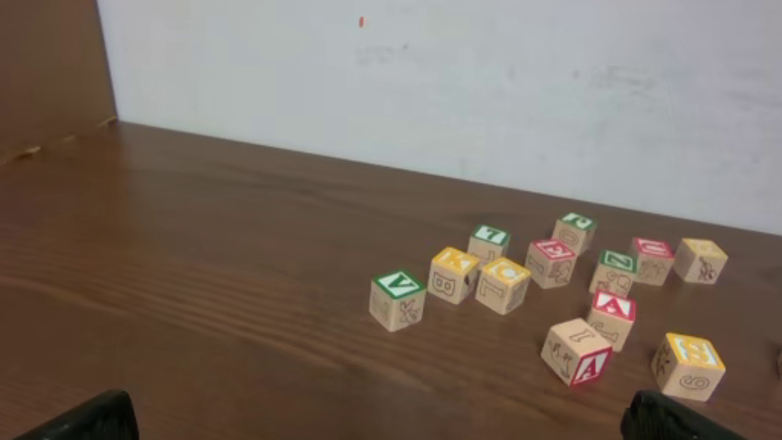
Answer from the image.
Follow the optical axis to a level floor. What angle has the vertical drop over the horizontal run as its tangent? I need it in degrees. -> 28
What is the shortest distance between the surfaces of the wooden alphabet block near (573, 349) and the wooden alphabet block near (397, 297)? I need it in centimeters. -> 8.7
